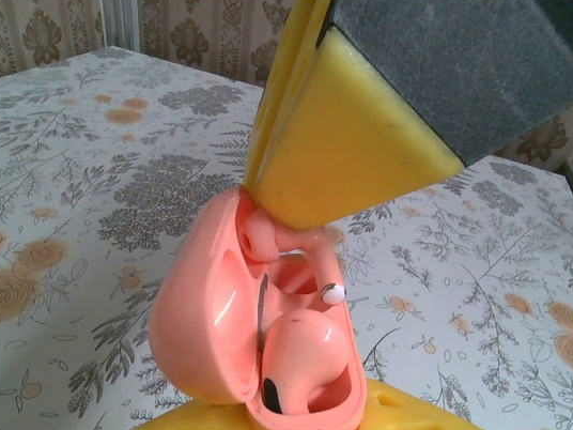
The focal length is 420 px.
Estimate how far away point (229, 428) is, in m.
0.068
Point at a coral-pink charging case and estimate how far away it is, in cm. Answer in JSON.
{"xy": [219, 300], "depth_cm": 6.7}
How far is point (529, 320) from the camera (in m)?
0.322
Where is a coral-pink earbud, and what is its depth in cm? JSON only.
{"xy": [305, 358], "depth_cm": 6.8}
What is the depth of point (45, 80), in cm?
51.3
